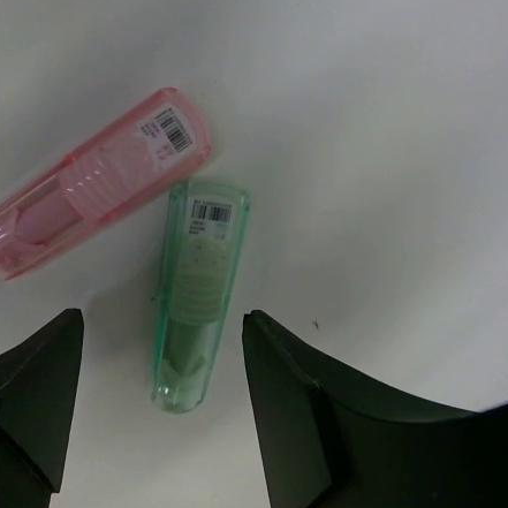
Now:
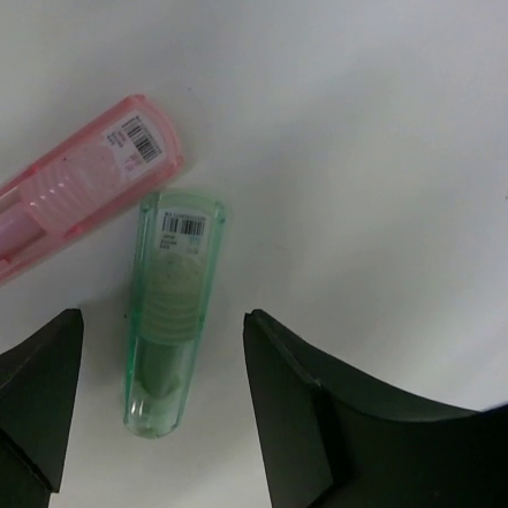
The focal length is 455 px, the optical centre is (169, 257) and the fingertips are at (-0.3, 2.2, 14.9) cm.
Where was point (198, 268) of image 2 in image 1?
[225, 253]
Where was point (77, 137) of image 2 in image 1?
[113, 128]
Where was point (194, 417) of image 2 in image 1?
[220, 390]
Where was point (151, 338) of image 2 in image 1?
[179, 318]
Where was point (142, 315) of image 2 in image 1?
[170, 296]
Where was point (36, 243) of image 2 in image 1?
[72, 228]
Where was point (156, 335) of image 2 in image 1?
[183, 316]
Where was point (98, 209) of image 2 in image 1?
[132, 196]
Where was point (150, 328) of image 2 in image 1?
[178, 309]
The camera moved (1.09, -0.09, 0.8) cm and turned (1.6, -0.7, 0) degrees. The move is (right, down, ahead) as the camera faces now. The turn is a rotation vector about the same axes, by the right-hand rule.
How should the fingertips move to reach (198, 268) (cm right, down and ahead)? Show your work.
Same point in image 1: (225, 253)
Lens distortion: small
Without the rotation = (225, 253) rotated by (-1.6, 0.7, 0) degrees = (231, 266)
Disparity in x = 231 - 198 = 33 px
Pixels from centre = 231 - 169 = 62 px
Depth = (focal length · move right - pixels from centre · move ahead) / disparity = (455 · 1.09 - 62 · 0.8) / 33 = (495.95 - 49.6) / 33 = 446.35 / 33 = 13.5 cm
Right of the camera = (x - centre x) · depth / focal length = (198 - 169) · 13.5 / 455 = 0.9 cm
Down from the camera = (y - centre y) · depth / focal length = (268 - 257) · 13.5 / 455 = 0.3 cm
Offset = (right, down, depth) - fingertips = (0.9, 0.3, 13.5) - (-0.3, 2.2, 14.9) = (1.2, -1.9, -1.4) cm
Between the fingers? no
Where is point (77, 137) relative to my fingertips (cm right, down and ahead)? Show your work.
Same point in image 1: (113, 128)
Lens distortion: small
Without the rotation = (113, 128) rotated by (-1.6, 0.7, 0) degrees = (119, 142)
Disparity in x = 119 - 77 = 42 px
Pixels from centre = 119 - 169 = -50 px
Depth = (focal length · move right - pixels from centre · move ahead) / disparity = (455 · 1.09 - (-50) · 0.8) / 42 = (495.95 - (-40)) / 42 = 535.95 / 42 = 12.8 cm
Right of the camera = (x - centre x) · depth / focal length = (77 - 169) · 12.8 / 455 = -2.6 cm
Down from the camera = (y - centre y) · depth / focal length = (137 - 257) · 12.8 / 455 = -3.4 cm
Offset = (right, down, depth) - fingertips = (-2.6, -3.4, 12.8) - (-0.3, 2.2, 14.9) = (-2.3, -5.6, -2.1) cm
Between the fingers? no
